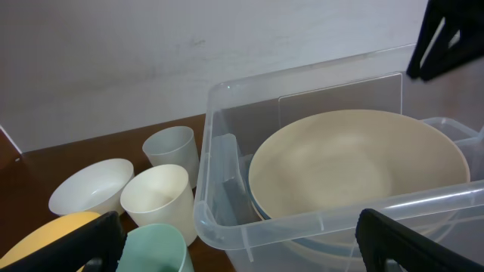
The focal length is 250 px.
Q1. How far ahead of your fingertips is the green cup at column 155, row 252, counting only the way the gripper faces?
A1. Looks like 89 mm.

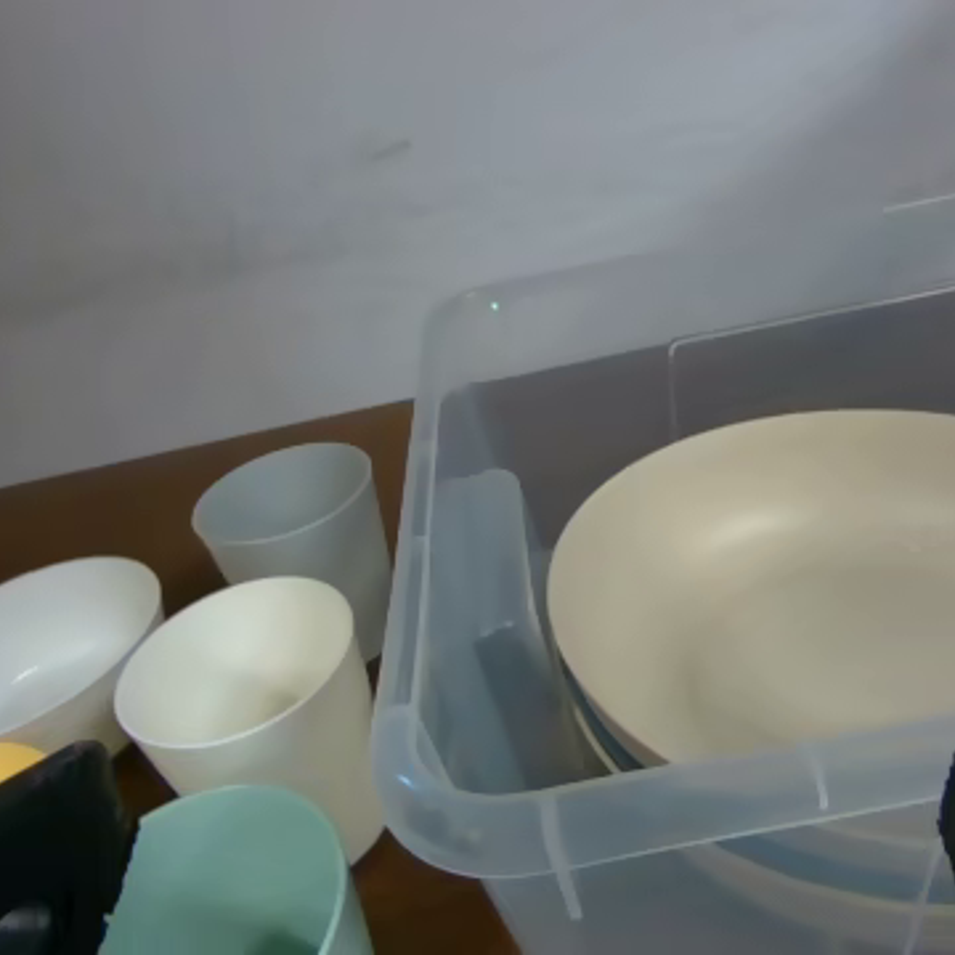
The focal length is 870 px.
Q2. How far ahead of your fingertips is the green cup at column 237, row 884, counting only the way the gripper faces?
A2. Looks like 89 mm.

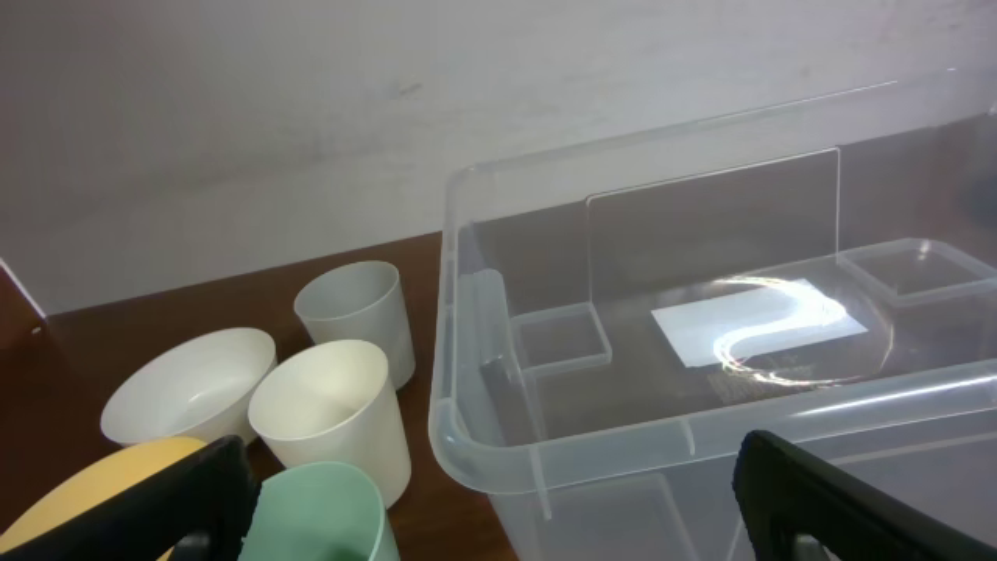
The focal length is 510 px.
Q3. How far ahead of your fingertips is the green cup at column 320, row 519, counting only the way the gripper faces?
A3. Looks like 89 mm.

